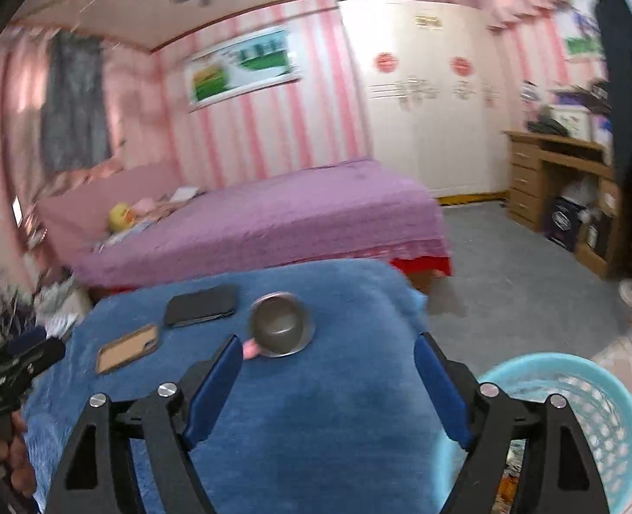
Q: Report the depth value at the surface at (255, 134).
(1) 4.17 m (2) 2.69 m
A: (2)
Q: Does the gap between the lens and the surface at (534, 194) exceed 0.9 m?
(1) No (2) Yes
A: (2)
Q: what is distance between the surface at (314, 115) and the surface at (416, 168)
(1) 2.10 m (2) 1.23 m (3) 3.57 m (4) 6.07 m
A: (2)
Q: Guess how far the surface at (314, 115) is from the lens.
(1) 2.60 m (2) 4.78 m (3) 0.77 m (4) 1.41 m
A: (1)
